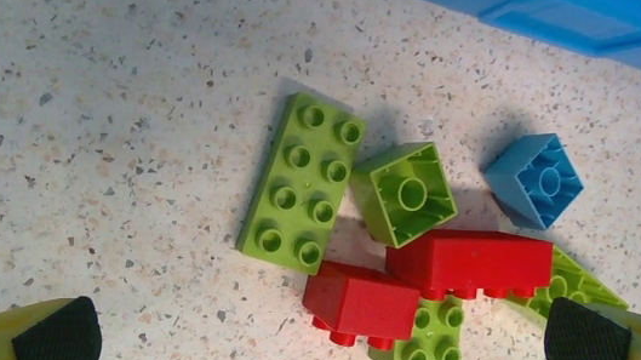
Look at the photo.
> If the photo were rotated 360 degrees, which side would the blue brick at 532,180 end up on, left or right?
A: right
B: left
A
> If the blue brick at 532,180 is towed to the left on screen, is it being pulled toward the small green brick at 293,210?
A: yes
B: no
A
